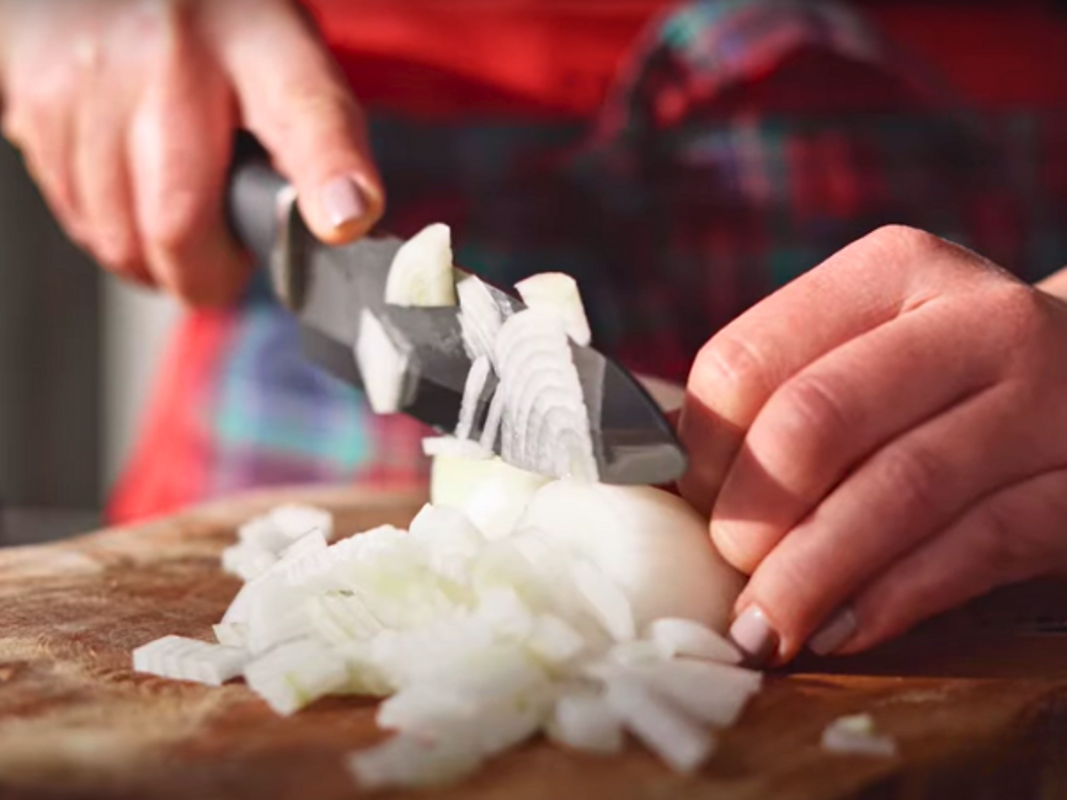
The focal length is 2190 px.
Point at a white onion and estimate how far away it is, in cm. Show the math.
Position in the image: (641, 548)
Edge pixels: (539, 489), (733, 601)
Apparent span = √((733 − 539)² + (601 − 489)²) = 224 px
Actual span ≈ 5.9 cm
Depth = focal length × actual span / apparent span = 2190 × 5.9 / 224 = 57.7 cm
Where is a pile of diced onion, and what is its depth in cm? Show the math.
Position in the image: (486, 578)
Edge pixels: (139, 648), (737, 584)
Apparent span = √((737 − 139)² + (648 − 584)²) = 601 px
Actual span ≈ 15.5 cm
Depth = focal length × actual span / apparent span = 2190 × 15.5 / 601 = 56.5 cm
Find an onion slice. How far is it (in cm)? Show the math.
Position in the image: (543, 399)
Edge pixels: (521, 312), (561, 477)
Apparent span = √((561 − 521)² + (477 − 312)²) = 170 px
Actual span ≈ 4.5 cm
Depth = focal length × actual span / apparent span = 2190 × 4.5 / 170 = 58.0 cm
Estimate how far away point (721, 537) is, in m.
0.570
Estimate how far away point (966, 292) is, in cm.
58.1
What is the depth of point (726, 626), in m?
0.574
